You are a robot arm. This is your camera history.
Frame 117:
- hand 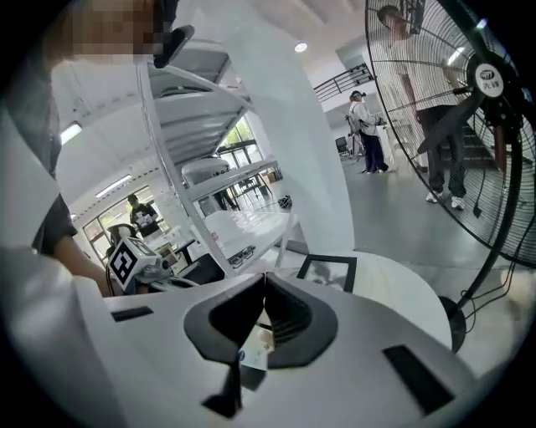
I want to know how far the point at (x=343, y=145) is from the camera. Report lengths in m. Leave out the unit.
4.06

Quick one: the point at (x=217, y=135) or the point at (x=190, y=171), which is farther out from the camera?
point at (x=217, y=135)

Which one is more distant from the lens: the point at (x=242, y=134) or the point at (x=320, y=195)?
point at (x=242, y=134)

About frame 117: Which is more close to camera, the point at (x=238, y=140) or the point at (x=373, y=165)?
point at (x=373, y=165)

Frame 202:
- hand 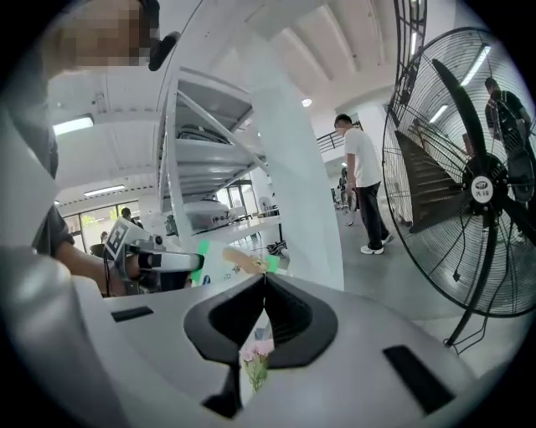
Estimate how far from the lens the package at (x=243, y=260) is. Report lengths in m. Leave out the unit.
0.18

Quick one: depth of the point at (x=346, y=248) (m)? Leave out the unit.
1.70

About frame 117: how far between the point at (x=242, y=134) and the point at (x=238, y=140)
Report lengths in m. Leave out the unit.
0.41

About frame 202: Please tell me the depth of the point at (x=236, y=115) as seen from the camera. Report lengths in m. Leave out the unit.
0.84

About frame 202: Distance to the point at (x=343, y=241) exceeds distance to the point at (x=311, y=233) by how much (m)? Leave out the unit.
1.36

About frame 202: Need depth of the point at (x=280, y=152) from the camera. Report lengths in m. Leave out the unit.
0.57

